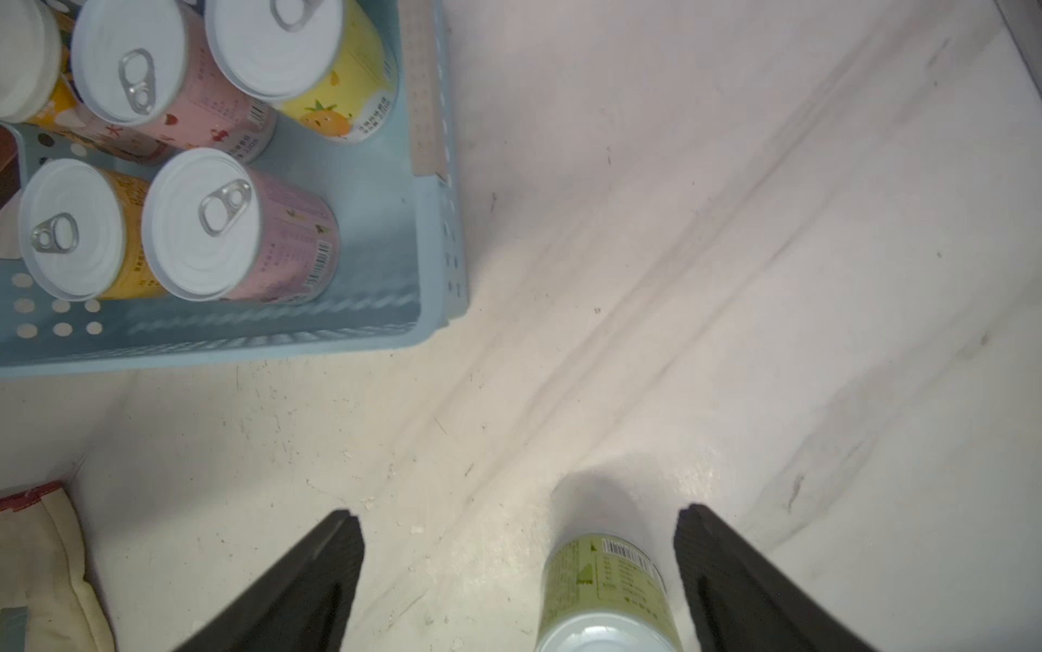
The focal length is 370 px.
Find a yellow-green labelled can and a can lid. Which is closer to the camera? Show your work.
Yellow-green labelled can: at (605, 603), depth ≈ 16.7 cm
Can lid: at (201, 223), depth ≈ 19.7 cm
Depths: 16.7 < 19.7
Answer: yellow-green labelled can
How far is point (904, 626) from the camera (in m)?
0.195
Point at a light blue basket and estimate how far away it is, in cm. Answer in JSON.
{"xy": [385, 182], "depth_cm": 24.2}
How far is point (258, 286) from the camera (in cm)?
20.4
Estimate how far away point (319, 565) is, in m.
0.082
